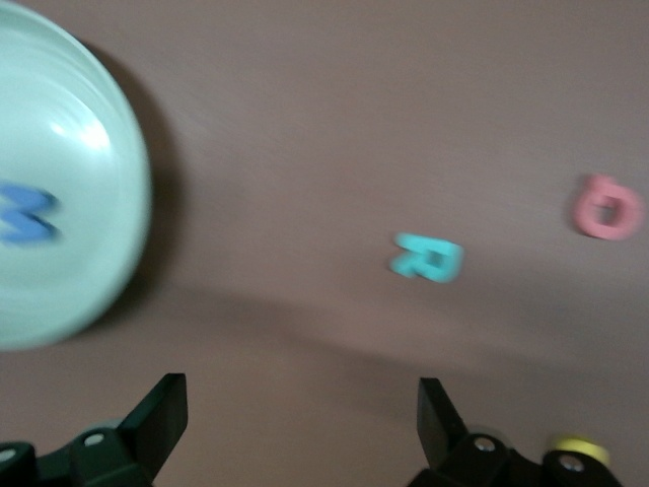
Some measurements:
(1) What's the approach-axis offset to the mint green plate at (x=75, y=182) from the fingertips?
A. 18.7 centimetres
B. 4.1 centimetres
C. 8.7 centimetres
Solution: C.
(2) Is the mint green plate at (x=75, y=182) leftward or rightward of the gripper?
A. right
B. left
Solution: B.
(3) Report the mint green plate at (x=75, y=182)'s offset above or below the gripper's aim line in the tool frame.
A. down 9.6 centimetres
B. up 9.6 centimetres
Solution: B.
